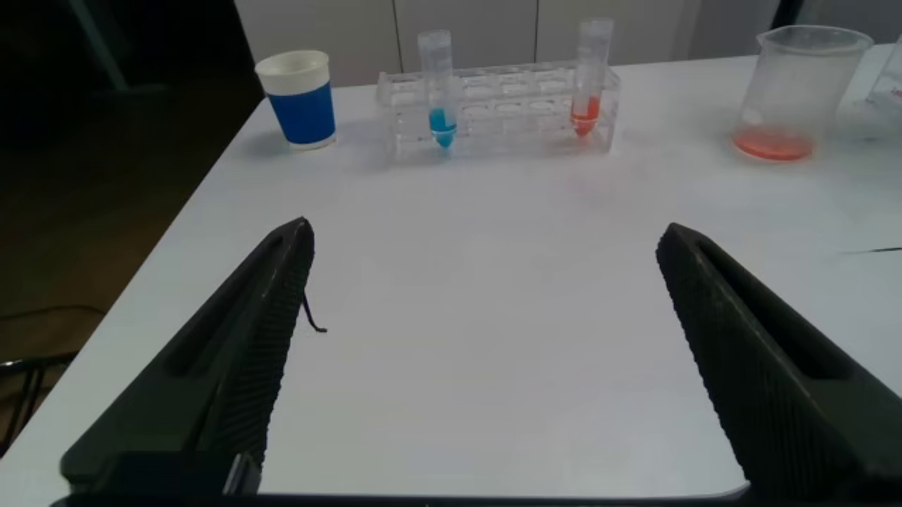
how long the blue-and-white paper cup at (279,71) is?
Looks like 10.8 centimetres.
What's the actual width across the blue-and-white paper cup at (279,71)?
Close to 6.5 centimetres.
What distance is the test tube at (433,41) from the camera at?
Estimated at 43.6 centimetres.
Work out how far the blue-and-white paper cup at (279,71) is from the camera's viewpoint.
About 50.4 centimetres from the camera.
